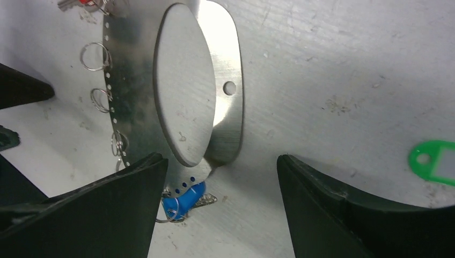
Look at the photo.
If a robot mixed up left and right and fetched what it thought was the left one of the blue tag near (181, 203) and the green tag near (432, 156) in this image, which would it bring, the blue tag near (181, 203) or the green tag near (432, 156)?
the green tag
If the image were flipped top-to-bottom, would the green tag near (432, 156) lie to the right or left of the blue tag near (181, 203)?
right
A robot must accept the correct claim about distance to the camera. Which does it accept: the green tag near (432, 156) is nearer or the blue tag near (181, 203) is nearer?
the green tag is nearer
